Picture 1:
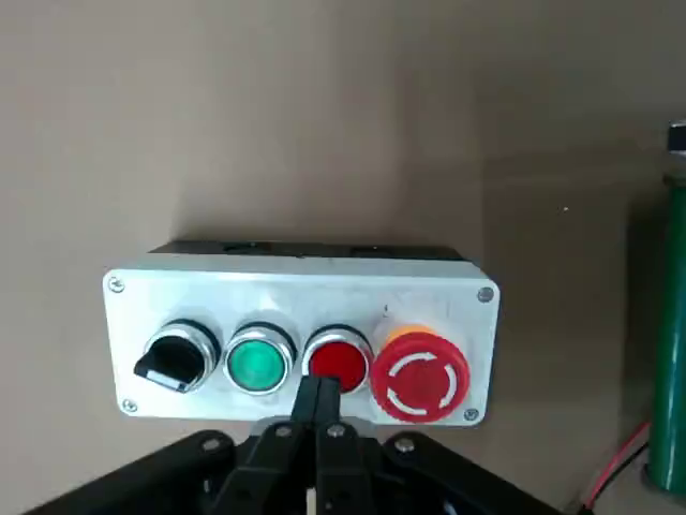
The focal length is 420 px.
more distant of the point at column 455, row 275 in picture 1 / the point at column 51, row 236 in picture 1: the point at column 51, row 236 in picture 1
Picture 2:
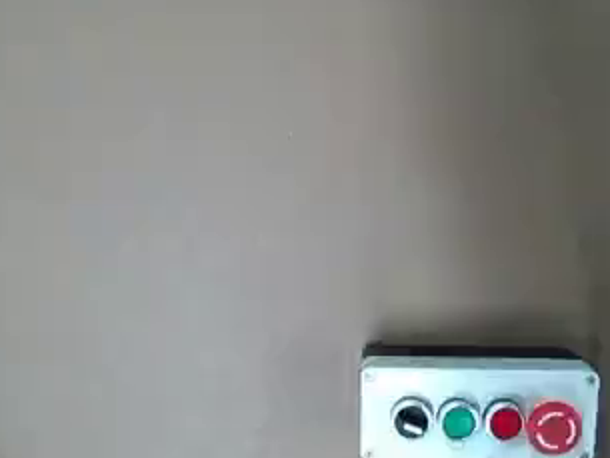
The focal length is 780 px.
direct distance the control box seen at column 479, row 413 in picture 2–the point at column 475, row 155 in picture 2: 19.5 centimetres
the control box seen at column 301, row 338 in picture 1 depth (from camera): 17.9 centimetres
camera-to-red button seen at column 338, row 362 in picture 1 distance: 17.0 centimetres
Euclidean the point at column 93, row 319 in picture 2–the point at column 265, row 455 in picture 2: 17.5 centimetres
